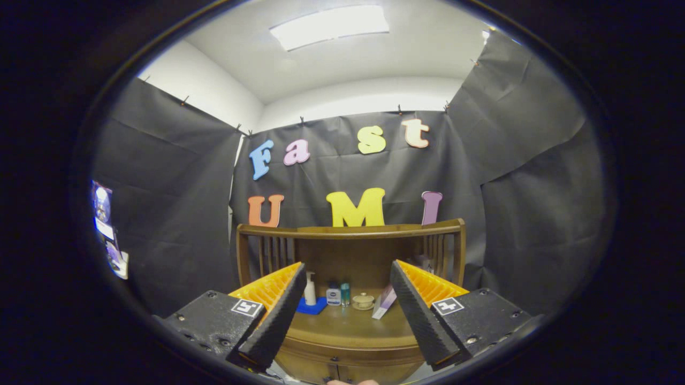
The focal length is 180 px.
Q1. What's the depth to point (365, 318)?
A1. approx. 48.8 centimetres

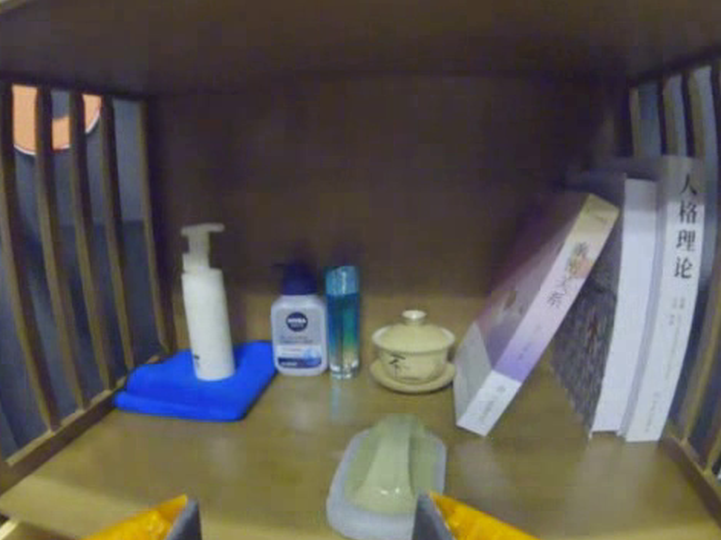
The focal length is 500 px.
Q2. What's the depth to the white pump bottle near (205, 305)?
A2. approx. 48.5 centimetres

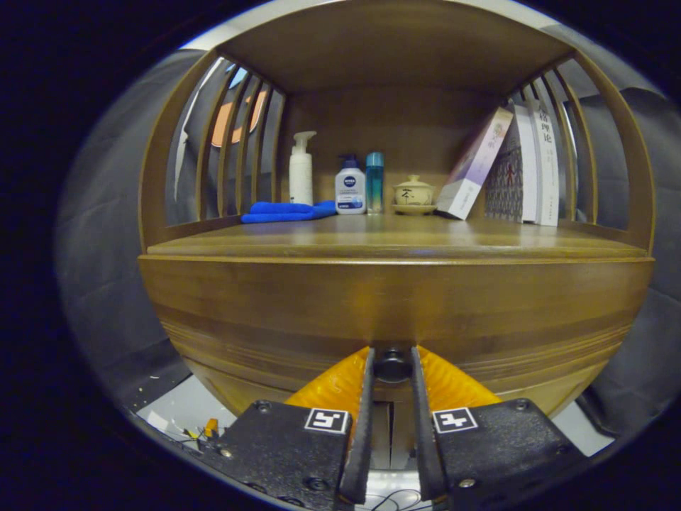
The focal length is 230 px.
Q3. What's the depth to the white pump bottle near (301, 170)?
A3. approx. 40.6 centimetres

